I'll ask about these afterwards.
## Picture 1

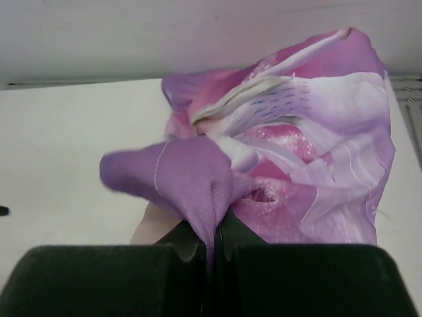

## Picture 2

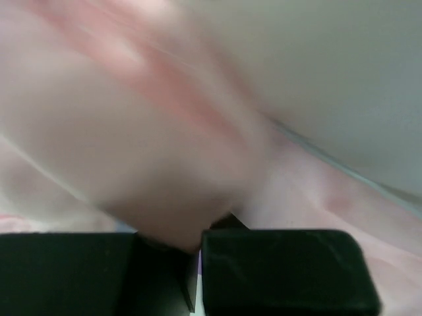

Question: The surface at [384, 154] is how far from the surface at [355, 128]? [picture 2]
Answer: 2.2cm

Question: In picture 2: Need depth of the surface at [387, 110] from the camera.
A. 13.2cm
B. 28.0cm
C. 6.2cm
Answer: A

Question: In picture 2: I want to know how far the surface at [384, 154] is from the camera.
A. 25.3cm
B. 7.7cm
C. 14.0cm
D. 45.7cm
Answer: C

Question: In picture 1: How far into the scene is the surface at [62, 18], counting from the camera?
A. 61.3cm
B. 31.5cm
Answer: A

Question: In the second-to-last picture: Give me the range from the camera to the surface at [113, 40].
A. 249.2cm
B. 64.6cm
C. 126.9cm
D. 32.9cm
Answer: B

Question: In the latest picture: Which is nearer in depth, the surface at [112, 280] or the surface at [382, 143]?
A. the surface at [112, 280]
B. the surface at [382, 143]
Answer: A

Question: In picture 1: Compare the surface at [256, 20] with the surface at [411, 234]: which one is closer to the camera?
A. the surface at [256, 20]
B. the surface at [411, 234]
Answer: B

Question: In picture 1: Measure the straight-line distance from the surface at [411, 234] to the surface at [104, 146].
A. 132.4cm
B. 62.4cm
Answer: B

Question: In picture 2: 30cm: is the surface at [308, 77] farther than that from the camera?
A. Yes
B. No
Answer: B

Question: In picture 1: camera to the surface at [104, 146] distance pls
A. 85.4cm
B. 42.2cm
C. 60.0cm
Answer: C

